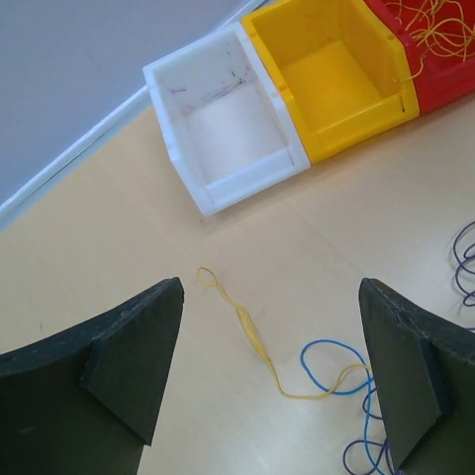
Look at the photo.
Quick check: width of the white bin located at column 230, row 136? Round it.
12 centimeters.
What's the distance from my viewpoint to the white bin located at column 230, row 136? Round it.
46 centimeters.
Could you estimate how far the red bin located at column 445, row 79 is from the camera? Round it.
37 centimeters.
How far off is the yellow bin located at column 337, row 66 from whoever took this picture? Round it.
46 centimeters.
